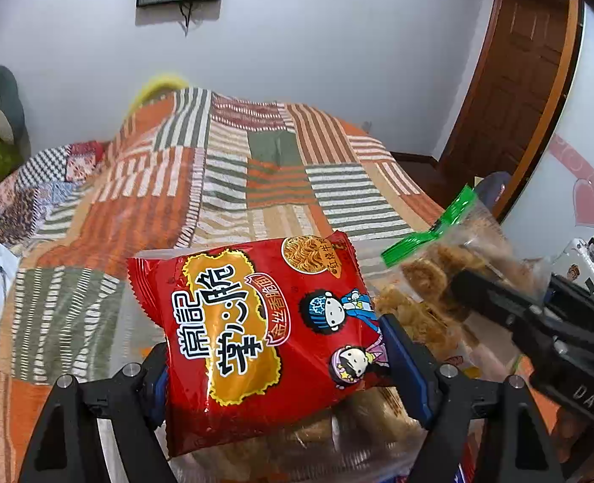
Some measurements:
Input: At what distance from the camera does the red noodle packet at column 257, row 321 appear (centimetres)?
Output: ~8.8 centimetres
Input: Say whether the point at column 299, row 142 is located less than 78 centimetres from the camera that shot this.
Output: Yes
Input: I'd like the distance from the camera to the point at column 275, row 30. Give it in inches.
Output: ~39.1 inches
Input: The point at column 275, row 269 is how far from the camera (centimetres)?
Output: ~10.6 centimetres
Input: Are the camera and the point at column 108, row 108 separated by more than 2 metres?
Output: No
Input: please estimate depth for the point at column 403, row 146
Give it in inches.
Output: ~73.6 inches
